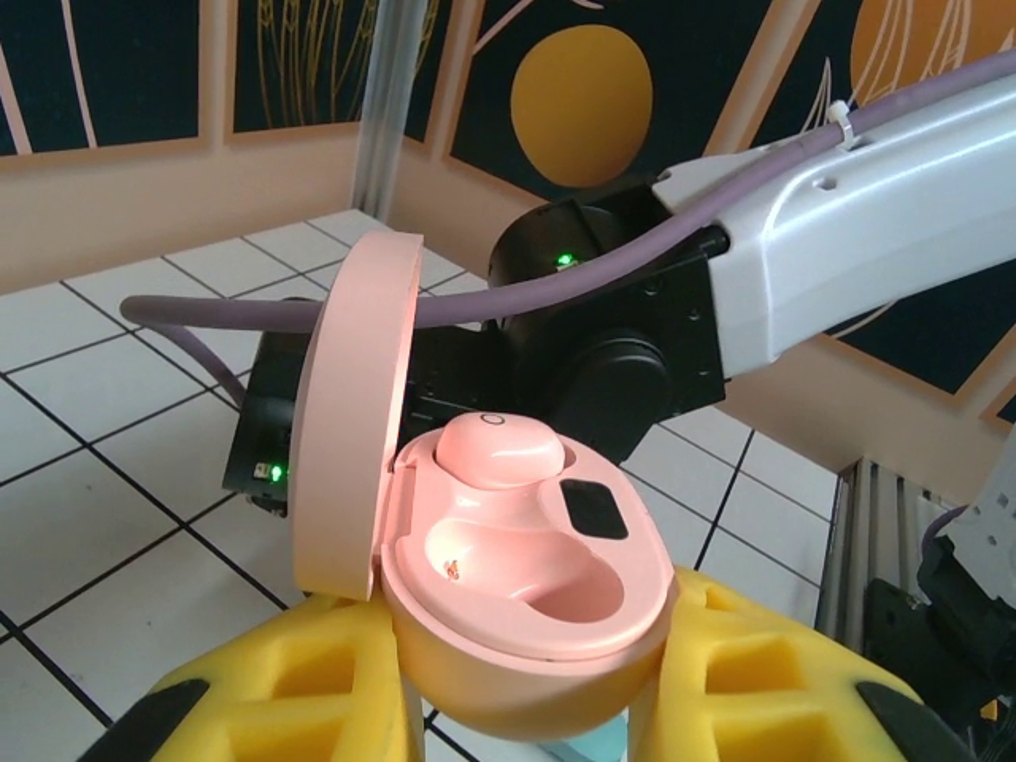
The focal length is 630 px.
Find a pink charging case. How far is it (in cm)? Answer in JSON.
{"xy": [513, 548], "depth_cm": 8.5}
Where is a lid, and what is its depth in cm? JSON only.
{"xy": [351, 392], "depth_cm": 7.1}
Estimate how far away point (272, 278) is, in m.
0.671
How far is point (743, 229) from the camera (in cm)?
17.7
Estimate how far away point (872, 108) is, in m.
0.198
